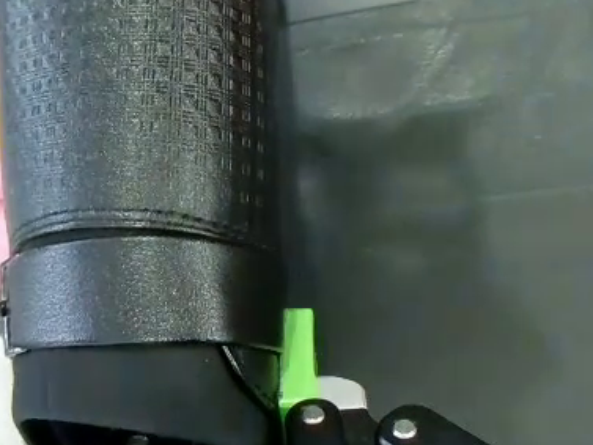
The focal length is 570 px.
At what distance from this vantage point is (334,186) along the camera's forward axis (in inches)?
8.50

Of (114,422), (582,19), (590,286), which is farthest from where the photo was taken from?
(590,286)

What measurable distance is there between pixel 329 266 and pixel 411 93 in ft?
0.24

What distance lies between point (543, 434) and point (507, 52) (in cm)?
15.9

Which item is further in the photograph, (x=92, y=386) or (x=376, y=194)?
(x=376, y=194)

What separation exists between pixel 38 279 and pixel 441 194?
0.15 meters

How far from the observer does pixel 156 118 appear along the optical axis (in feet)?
0.33

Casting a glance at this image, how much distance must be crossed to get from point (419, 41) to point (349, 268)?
9.0 centimetres

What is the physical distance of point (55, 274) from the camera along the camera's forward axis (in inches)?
3.81

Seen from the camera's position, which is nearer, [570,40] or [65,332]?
[65,332]

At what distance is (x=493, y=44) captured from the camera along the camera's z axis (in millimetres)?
193

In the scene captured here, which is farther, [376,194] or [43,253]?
[376,194]

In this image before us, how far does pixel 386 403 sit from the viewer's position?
231mm

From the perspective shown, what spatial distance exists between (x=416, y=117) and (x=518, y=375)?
11.3 cm

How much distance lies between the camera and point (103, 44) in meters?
0.10

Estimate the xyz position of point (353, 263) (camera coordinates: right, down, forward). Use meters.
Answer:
(0.022, 0.016, 0.221)

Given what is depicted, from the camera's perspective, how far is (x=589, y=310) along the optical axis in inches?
8.14

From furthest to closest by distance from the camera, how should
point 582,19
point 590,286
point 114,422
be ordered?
point 590,286 → point 582,19 → point 114,422

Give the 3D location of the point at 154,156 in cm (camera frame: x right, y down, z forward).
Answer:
(-2.6, -1.2, 10.1)

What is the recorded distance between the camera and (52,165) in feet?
0.33

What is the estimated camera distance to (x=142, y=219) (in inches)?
3.92

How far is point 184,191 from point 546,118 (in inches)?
5.87

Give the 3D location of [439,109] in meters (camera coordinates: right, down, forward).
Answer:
(0.053, -0.041, 0.202)
